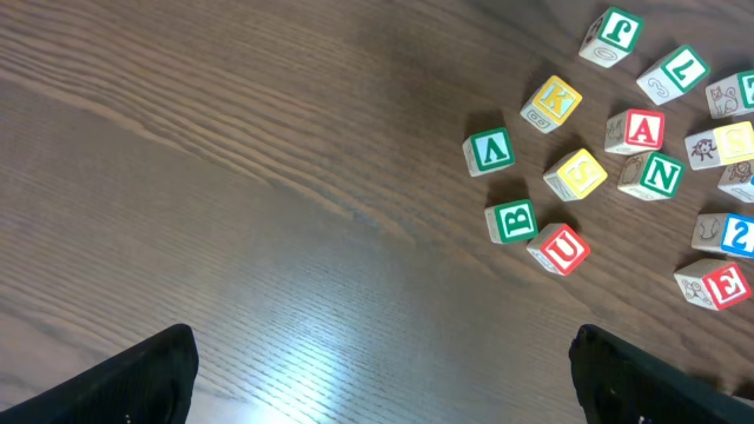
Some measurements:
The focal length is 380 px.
Looking at the photo, should the gripper move up or down to increase its distance from the wooden block located at (674, 75)? Format: JSON
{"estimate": "down"}
The red-bordered cube located at (559, 247) doesn't move. Which way, right or left, does the wooden block located at (674, 75) need to travel in the image to reach it? Format: JSON
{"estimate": "left"}
With the wooden block located at (674, 75) as the reference, is the red-bordered cube located at (559, 247) down or up on screen? Format: JSON
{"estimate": "down"}
